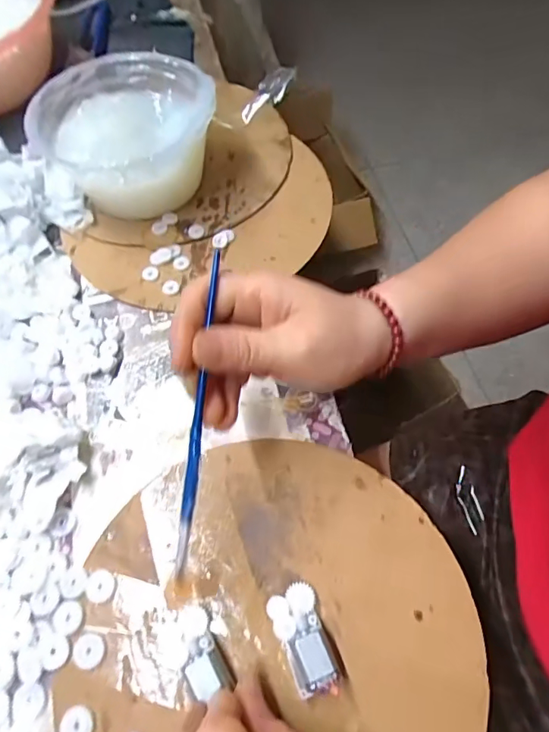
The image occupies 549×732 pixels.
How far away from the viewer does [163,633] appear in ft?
0.862

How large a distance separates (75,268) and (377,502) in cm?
29.9

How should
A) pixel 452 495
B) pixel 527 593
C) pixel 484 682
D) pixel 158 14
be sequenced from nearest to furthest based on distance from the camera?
pixel 484 682, pixel 527 593, pixel 452 495, pixel 158 14

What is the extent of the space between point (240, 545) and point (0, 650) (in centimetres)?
14.1

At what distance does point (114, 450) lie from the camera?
321 mm

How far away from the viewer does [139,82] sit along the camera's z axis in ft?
1.387

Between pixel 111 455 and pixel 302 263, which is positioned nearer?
pixel 111 455

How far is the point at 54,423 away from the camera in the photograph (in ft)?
0.980

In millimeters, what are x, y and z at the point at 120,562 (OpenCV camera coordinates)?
(-91, 117, 283)

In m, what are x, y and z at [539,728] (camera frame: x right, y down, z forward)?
(0.175, 0.239, 0.314)

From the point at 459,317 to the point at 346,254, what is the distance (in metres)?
0.953

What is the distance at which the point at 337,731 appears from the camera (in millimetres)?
241

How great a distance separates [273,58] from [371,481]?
5.080ft

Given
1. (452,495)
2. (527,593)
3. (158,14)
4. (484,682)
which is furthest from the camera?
(158,14)

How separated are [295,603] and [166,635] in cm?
7.3

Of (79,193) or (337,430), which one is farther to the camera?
(79,193)

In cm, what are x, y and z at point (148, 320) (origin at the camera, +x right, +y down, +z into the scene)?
(-9.7, -3.5, 36.7)

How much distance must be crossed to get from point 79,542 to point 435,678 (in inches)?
8.47

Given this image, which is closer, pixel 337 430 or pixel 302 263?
pixel 337 430

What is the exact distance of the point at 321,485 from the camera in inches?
11.89

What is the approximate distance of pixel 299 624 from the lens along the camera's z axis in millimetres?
256

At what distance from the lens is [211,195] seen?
423 millimetres

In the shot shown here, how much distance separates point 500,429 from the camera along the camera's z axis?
1.325ft
